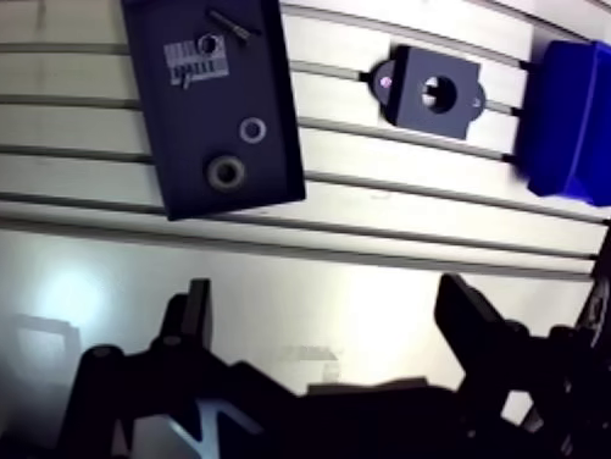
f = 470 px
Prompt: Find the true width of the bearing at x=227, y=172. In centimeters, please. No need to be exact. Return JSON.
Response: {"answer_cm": 4}

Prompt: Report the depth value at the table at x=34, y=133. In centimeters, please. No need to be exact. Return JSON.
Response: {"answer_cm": 41}

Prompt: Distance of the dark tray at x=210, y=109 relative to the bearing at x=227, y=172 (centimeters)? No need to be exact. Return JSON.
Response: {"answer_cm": 6}

